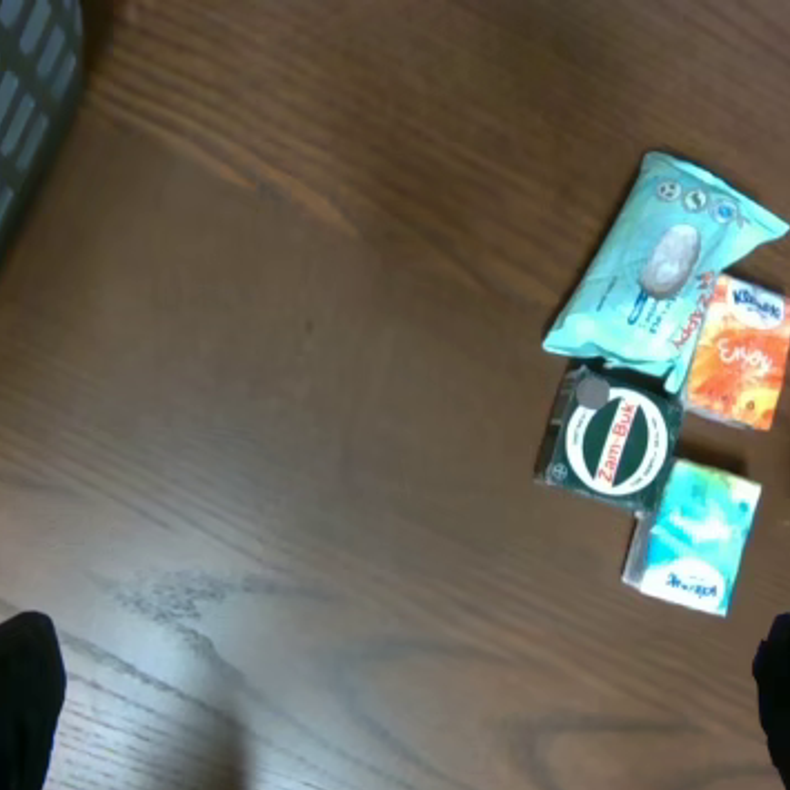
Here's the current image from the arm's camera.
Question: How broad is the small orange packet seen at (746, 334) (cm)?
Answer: 4.8 centimetres

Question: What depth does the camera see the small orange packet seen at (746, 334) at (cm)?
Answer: 38.0 centimetres

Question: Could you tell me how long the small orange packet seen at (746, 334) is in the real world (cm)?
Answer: 7.3 centimetres

